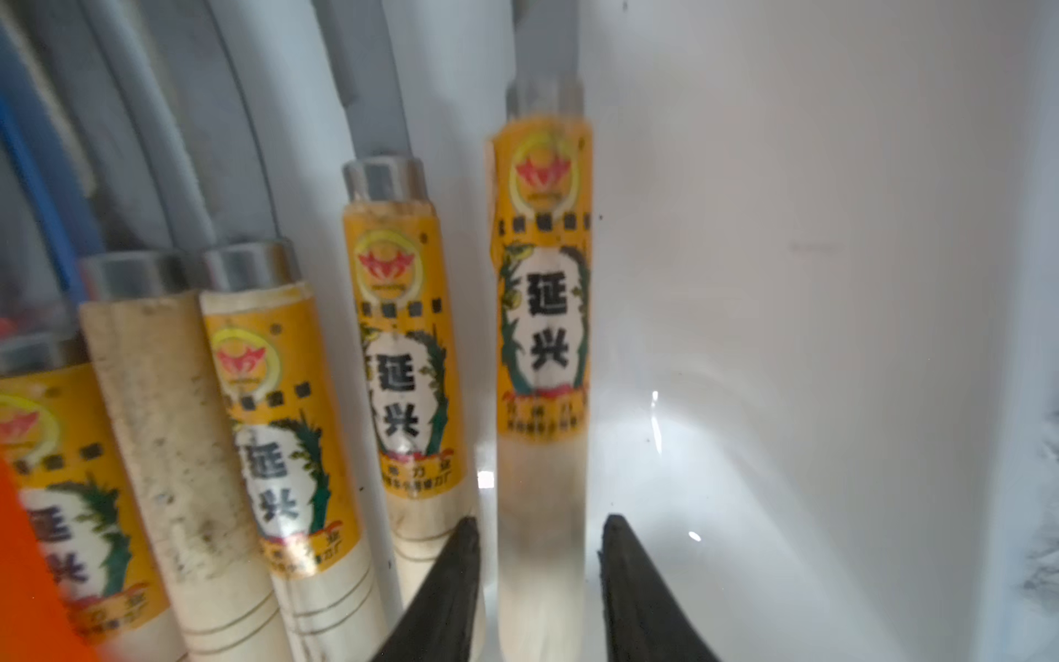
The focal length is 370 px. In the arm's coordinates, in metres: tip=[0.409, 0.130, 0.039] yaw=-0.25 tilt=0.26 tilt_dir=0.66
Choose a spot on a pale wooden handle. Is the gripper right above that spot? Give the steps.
Pale wooden handle: pixel (541, 320)
Going straight down, the gripper lands at: (520, 472)
Offset right in the picture ~ 0.001 m
Offset up in the picture ~ 0.054 m
Picture right, in the arm's axes = (cos(yaw), sin(yaw)) = (cos(-0.25), sin(-0.25)) = (0.969, -0.247)
Picture up, in the arm's axes = (-sin(yaw), cos(yaw)) = (0.247, 0.969)
Move = offset right * picture right + offset up * picture up = 0.001 * (0.969, -0.247) + 0.054 * (0.247, 0.969) = (0.014, 0.052) m
Goal = tip + move = (0.409, 0.130) + (0.014, 0.052) = (0.423, 0.182) m
Length of the move = sqrt(0.014**2 + 0.052**2) = 0.054 m
Lined up (within 0.02 m)? 0.054 >= 0.02, so no
